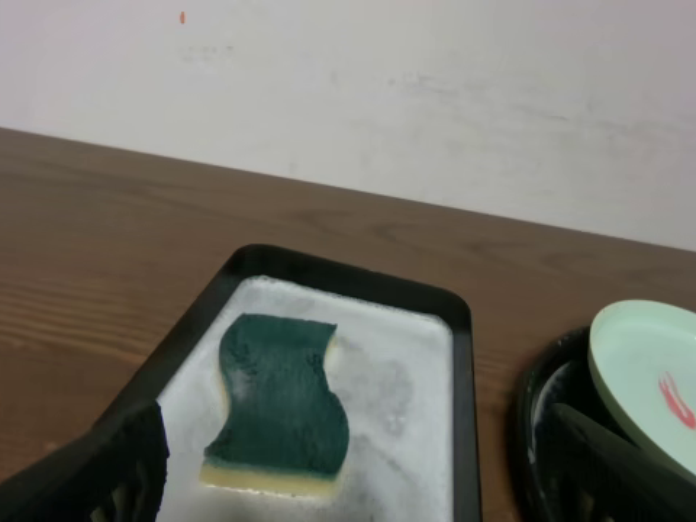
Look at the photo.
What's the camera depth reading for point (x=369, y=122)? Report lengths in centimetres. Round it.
about 56cm
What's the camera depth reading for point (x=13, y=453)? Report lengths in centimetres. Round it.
about 25cm
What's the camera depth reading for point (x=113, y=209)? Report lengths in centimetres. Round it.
about 47cm
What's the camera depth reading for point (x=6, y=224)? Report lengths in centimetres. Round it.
about 41cm
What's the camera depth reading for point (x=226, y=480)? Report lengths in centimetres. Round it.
about 24cm
